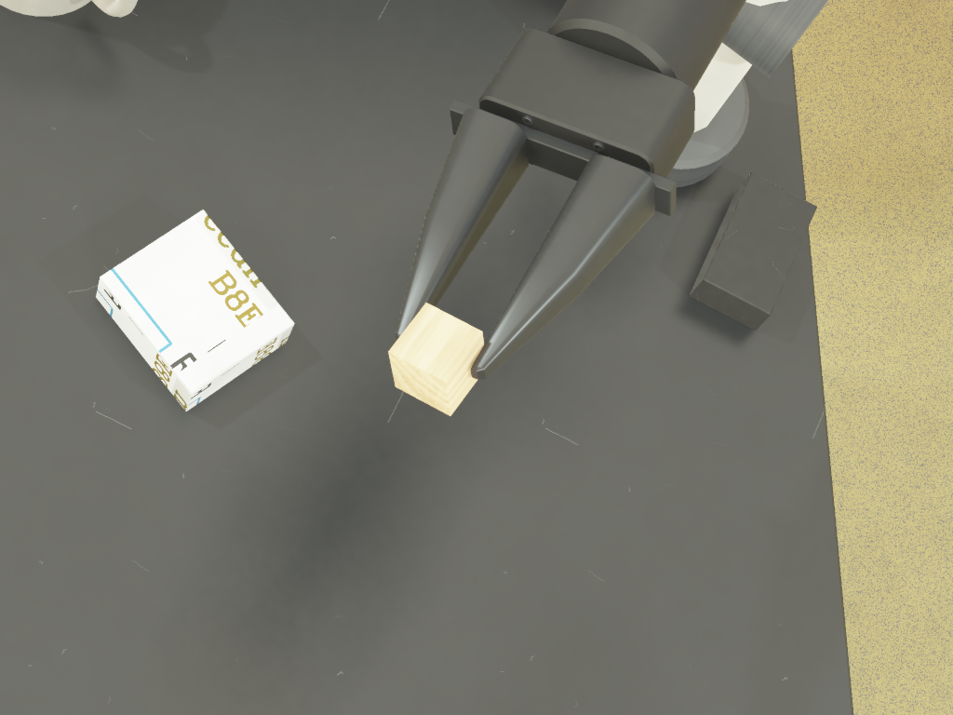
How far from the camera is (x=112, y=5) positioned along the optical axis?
1278 mm

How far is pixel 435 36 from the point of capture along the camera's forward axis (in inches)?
53.65

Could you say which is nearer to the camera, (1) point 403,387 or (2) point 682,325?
(1) point 403,387

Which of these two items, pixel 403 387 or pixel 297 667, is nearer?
pixel 403 387

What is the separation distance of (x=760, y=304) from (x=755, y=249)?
0.112 ft

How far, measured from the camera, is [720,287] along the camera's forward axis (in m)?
1.318

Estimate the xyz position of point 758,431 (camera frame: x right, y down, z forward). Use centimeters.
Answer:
(16.3, 4.3, 132.3)

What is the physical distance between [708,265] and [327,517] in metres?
0.268

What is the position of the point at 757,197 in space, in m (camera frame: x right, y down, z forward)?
(0.165, -0.094, 1.343)

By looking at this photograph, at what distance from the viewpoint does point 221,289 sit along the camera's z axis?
1243 mm

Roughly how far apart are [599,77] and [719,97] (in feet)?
1.047

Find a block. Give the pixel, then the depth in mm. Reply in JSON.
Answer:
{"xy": [436, 358], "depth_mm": 928}

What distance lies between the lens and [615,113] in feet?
3.215

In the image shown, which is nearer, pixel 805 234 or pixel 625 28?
pixel 625 28

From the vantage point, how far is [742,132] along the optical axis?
1.351 m

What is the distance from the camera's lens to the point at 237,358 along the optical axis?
1.232 metres

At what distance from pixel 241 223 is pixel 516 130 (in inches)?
13.58

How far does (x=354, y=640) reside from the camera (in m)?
1.226
